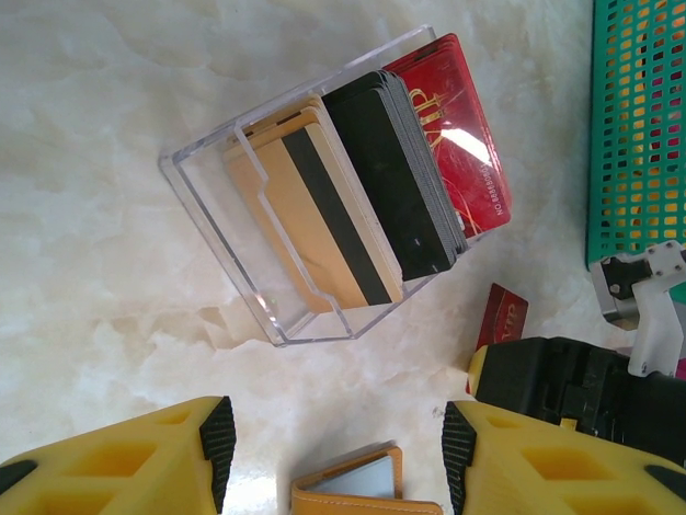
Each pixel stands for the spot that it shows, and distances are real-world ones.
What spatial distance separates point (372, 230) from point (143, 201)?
0.10m

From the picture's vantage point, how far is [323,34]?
9.11 inches

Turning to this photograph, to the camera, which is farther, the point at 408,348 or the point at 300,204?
the point at 408,348

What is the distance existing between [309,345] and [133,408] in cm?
8.9

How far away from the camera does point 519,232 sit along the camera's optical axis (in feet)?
1.15

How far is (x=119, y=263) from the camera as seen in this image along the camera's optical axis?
174 millimetres

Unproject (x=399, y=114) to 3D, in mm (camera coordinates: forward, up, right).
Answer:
(175, 58, 23)

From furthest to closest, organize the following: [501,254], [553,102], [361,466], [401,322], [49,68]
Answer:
[553,102] → [501,254] → [401,322] → [361,466] → [49,68]

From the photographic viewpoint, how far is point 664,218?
356 mm

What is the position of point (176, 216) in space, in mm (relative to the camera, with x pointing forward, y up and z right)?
(187, 18, -72)

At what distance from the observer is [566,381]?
0.24 meters

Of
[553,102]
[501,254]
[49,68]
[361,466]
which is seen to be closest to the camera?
[49,68]

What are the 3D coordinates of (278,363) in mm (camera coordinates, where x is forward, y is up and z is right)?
(219, -54, -33)

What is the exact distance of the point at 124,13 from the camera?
172 mm

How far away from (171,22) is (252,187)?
7.8cm

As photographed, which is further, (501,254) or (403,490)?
(501,254)

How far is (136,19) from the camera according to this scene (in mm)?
175

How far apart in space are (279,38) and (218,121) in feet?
0.18

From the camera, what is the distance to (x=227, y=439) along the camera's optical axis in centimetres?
8.9

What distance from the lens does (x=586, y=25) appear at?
413mm

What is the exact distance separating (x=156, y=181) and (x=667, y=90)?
0.40 metres

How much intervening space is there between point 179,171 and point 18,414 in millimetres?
112

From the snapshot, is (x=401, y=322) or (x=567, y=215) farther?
(x=567, y=215)
